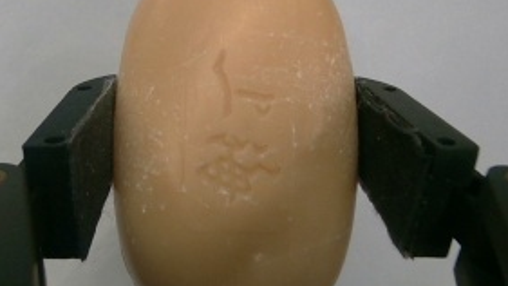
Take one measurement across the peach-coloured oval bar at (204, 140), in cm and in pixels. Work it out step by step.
Actual span: about 5.7 cm
Endpoints: (116, 140), (355, 140)
Span in pixels = 355 - 116 = 239 px
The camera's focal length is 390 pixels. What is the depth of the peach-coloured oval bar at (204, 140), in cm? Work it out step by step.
Depth = focal length * actual span / span in pixels = 390 * 5.7 / 239 = 9.3 cm
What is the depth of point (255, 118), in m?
0.09
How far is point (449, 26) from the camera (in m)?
0.18
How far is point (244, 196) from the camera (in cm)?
8.2
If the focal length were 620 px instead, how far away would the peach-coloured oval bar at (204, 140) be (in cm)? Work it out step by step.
Depth = focal length * actual span / span in pixels = 620 * 5.7 / 239 = 14.8 cm
